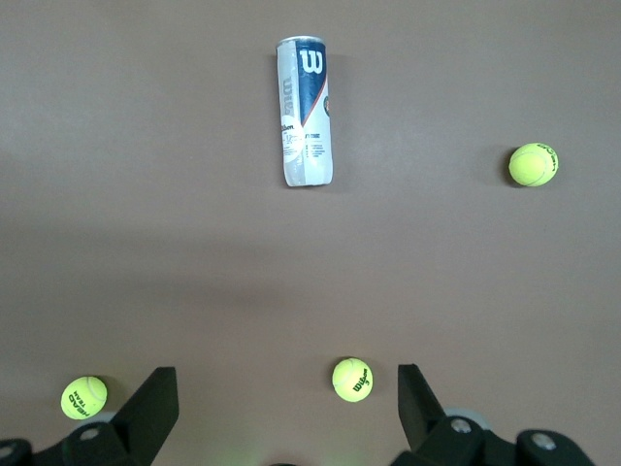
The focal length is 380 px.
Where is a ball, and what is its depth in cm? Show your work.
Pixel: (352, 378)
Endpoints: (352, 358), (352, 401)
Span in pixels = 401 - 358 = 43 px
Physical span ~ 6.7 cm
Distance from the camera = focal length * physical span / span in pixels = 380 * 6.7 / 43 = 59.2 cm
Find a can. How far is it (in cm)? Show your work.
Pixel: (301, 53)
Endpoints: (300, 36), (308, 185)
Span in pixels = sqrt((308 - 300)**2 + (185 - 36)**2) = 149 px
Physical span ~ 21.1 cm
Distance from the camera = focal length * physical span / span in pixels = 380 * 21.1 / 149 = 53.8 cm
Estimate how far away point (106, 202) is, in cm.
63.0
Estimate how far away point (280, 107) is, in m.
0.571
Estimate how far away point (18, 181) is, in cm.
62.5
